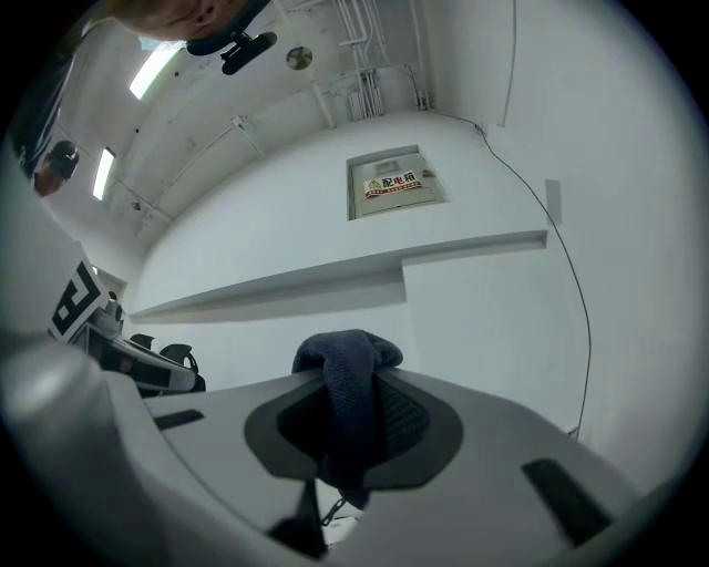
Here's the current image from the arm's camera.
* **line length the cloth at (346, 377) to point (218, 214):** 73 inches.
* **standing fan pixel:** Standing fan not found.
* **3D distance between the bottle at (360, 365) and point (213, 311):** No bottle in view.
